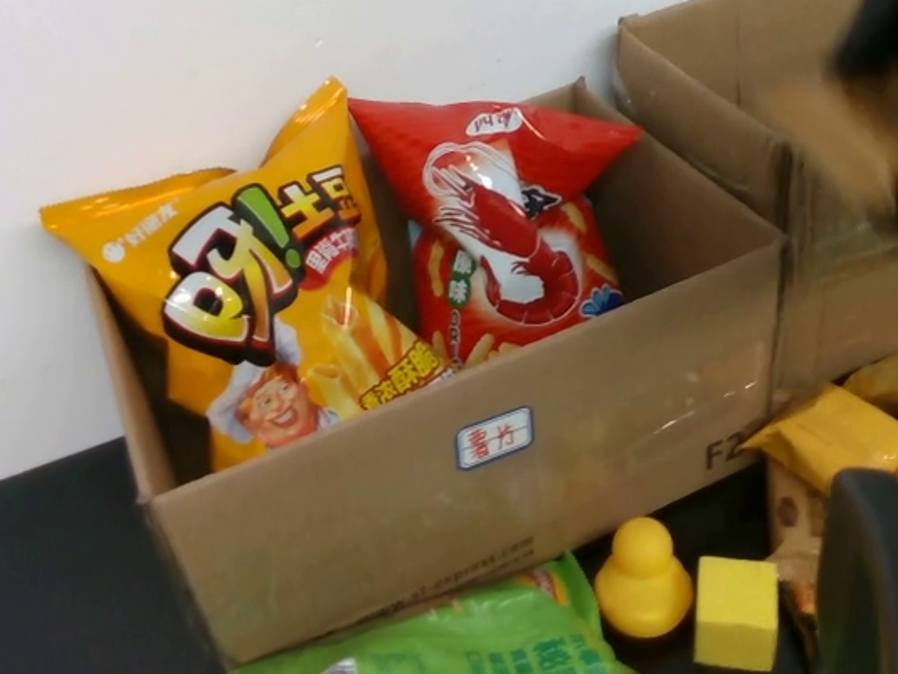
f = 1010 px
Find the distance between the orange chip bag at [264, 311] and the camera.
50.9cm
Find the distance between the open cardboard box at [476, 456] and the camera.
46.0cm
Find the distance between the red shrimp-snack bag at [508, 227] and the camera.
55.0cm
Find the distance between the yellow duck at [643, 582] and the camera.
50.5cm
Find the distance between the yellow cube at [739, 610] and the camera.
47.7cm
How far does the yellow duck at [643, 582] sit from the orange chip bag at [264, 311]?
23.2cm
